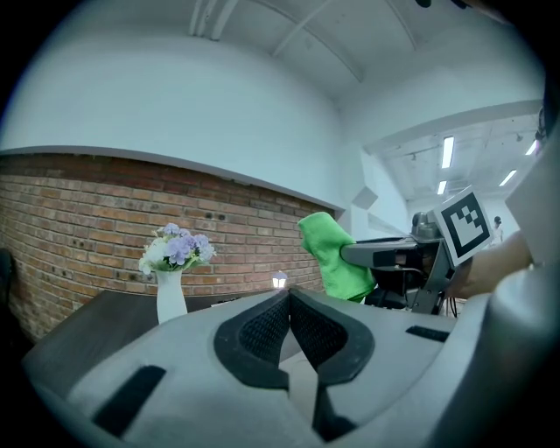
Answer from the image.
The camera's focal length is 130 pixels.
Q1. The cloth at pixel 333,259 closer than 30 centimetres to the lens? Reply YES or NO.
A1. YES

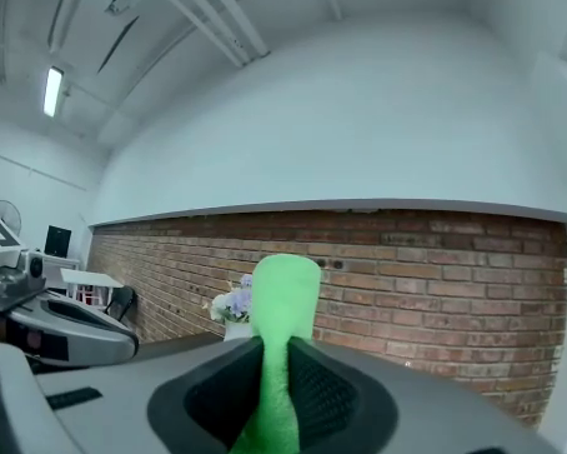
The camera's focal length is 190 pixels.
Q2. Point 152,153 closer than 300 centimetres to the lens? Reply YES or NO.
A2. YES

